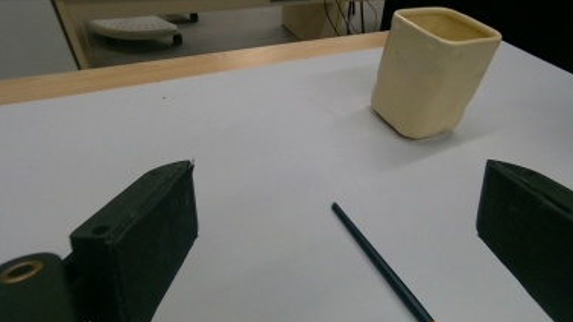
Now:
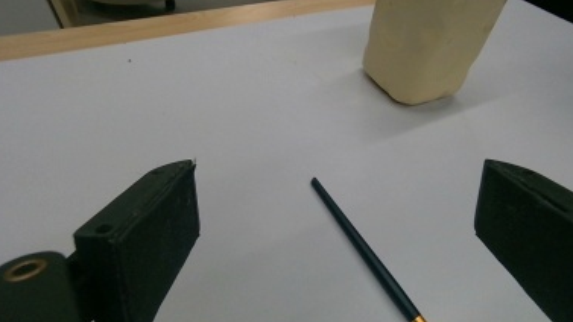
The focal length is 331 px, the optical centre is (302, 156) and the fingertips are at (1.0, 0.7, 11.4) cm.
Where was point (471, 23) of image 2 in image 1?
[466, 71]
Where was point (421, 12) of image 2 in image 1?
[424, 62]
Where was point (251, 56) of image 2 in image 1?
[270, 94]
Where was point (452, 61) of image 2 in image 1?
[451, 101]
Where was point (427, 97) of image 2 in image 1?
[430, 132]
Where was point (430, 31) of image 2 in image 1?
[432, 76]
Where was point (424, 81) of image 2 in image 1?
[427, 118]
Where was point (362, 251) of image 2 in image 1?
[379, 265]
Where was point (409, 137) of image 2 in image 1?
[415, 167]
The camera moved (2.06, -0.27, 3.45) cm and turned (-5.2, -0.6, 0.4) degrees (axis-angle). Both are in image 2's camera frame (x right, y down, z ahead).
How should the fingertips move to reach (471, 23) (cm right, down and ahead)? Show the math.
Same point in image 1: (466, 71)
Lens distortion: small
Corrected for the turn = (466, 71) rotated by (5.2, 0.6, -0.4) degrees = (474, 36)
Disparity in y = 36 − 23 = 13 px
Pixels from centre = 36 − 156 = -120 px
Depth = (focal length × move down − pixels from centre × move ahead) ÷ disparity = (331 × (-0.27) − (-120) × 3.45) ÷ 13 = (-89.37 − (-414)) ÷ 13 = 324.63 ÷ 13 = 25.0 cm
Right of the camera ≈ 12.9 cm
Down from the camera ≈ -10.2 cm
From the fingertips = (right, down, depth) − fingertips = (12.9, -10.2, 25.0) − (1.0, 0.7, 11.4) = (11.9, -10.9, 13.6) cm
Between the fingers? no
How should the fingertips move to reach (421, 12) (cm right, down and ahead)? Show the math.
Same point in image 1: (424, 62)
Lens distortion: small
Corrected for the turn = (424, 62) rotated by (5.2, 0.6, -0.4) degrees = (431, 27)
Disparity in y = 27 − 12 = 15 px
Pixels from centre = 27 − 156 = -129 px
Depth = (focal length × move down − pixels from centre × move ahead) ÷ disparity = (331 × (-0.27) − (-129) × 3.45) ÷ 15 = (-89.37 − (-445.05)) ÷ 15 = 355.68 ÷ 15 = 23.7 cm
Right of the camera = (x − centre x) × depth ÷ focal length = (421 − 302) × 23.7 ÷ 331 = 8.5 cm
Down from the camera = (y − centre y) × depth ÷ focal length = (12 − 156) × 23.7 ÷ 331 = -10.3 cm
From the fingertips = (right, down, depth) − fingertips = (8.5, -10.3, 23.7) − (1.0, 0.7, 11.4) = (7.5, -11.0, 12.3) cm
Between the fingers? no
